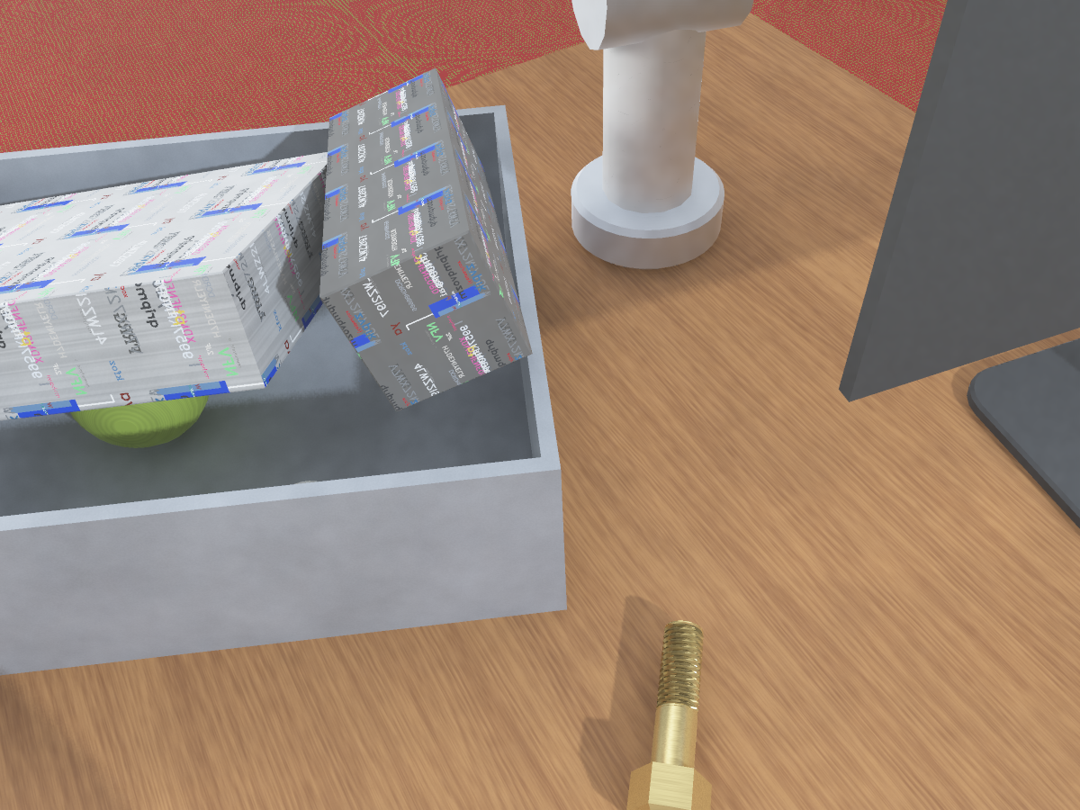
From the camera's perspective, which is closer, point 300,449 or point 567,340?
point 300,449

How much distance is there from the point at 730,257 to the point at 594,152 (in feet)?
0.55

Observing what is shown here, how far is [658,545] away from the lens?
0.53 m

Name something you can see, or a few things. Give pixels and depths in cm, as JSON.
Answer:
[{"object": "box", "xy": [416, 246], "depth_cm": 40.0}]

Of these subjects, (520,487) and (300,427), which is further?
(300,427)

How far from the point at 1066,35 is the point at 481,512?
0.28 metres

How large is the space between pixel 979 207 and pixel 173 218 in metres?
0.38

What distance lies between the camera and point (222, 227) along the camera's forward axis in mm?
458

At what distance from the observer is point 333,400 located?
606mm

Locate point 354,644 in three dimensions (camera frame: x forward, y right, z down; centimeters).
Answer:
(49.3, -9.6, 12.4)

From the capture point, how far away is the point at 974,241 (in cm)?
34.9

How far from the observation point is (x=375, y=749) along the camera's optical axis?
45.6cm

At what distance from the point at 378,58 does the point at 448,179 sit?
1912mm

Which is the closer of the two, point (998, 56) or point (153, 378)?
point (998, 56)

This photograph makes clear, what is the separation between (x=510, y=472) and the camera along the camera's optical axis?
0.41 m

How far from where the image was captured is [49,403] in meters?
0.44

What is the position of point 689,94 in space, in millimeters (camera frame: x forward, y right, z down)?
(609, 96, -199)

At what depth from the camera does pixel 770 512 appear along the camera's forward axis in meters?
0.54
